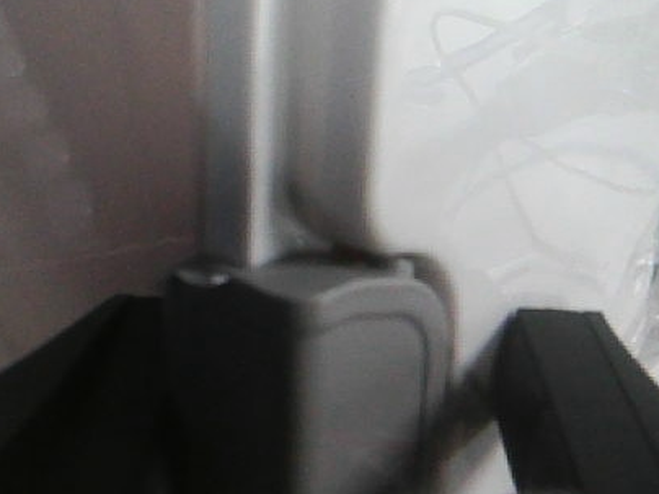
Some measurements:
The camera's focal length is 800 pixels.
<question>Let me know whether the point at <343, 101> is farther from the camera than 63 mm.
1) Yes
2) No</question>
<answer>1</answer>
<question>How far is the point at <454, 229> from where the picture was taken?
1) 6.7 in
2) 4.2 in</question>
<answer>2</answer>
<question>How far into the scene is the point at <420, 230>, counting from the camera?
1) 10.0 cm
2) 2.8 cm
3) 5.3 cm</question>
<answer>1</answer>
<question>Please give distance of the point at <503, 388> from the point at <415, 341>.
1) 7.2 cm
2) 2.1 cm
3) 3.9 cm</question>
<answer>2</answer>
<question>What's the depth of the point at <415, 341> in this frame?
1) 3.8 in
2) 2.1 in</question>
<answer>1</answer>
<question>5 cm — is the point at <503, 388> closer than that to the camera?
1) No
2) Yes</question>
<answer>1</answer>
